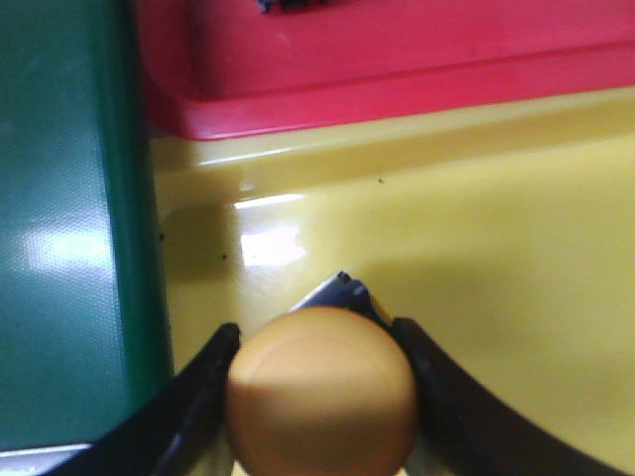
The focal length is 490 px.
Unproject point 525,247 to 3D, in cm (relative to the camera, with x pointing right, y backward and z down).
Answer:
(8.7, -20.3, 0.9)

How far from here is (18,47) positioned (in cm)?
14.5

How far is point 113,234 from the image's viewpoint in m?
0.143

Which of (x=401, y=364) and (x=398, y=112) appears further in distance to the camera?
(x=398, y=112)

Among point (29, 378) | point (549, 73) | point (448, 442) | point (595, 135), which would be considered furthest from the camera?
point (595, 135)

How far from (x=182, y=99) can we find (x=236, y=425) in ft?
0.438

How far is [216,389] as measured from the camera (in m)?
0.085

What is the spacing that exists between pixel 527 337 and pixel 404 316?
0.166 feet

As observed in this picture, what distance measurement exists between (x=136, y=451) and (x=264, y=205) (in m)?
0.146

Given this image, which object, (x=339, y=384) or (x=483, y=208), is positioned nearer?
(x=339, y=384)

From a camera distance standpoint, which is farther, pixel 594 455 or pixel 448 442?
pixel 594 455

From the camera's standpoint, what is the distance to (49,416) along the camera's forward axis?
142 millimetres

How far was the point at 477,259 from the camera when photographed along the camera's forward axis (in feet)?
0.670

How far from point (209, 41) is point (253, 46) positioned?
0.061ft

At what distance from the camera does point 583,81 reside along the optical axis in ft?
0.567

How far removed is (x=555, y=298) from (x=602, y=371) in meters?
0.034

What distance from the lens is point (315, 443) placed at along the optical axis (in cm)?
8.1

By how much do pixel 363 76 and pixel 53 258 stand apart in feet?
0.445

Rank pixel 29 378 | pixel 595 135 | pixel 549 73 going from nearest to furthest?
1. pixel 29 378
2. pixel 549 73
3. pixel 595 135

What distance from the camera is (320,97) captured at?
17.8 centimetres

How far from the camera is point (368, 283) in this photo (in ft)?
0.676

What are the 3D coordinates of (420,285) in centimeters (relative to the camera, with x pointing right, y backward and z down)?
(4.4, -20.5, 2.5)

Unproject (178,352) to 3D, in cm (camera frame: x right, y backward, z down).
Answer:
(-5.8, -20.7, 5.3)
